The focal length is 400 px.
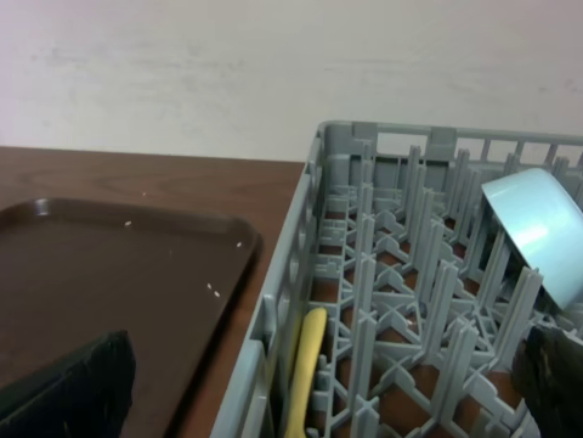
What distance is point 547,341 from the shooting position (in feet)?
0.269

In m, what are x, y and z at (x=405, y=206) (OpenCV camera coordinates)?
(0.135, -0.015, 0.457)

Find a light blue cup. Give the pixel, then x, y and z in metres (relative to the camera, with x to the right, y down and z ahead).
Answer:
(543, 231), at (0.180, 0.009, 0.267)

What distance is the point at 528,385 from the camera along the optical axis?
86mm

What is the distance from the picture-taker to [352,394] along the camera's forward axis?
23.6 centimetres

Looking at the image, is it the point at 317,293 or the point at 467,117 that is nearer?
the point at 317,293

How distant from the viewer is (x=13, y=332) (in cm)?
32.5

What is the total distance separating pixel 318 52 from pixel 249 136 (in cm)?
16.1

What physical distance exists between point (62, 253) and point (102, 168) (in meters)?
0.221

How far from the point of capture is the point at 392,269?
0.350 m

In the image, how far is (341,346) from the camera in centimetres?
29.3

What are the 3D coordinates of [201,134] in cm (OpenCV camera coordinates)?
(-13.8, -13.0, 61.9)

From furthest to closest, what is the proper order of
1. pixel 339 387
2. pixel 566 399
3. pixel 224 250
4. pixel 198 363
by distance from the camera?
1. pixel 224 250
2. pixel 198 363
3. pixel 339 387
4. pixel 566 399

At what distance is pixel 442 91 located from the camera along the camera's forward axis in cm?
53.9

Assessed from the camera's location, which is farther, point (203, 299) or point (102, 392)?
point (203, 299)

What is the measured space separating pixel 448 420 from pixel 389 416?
3.7 centimetres

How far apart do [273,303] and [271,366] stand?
35 millimetres

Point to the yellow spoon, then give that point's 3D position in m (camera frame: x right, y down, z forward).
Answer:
(305, 364), at (0.010, 0.096, 0.261)

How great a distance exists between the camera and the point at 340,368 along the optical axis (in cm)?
28.4
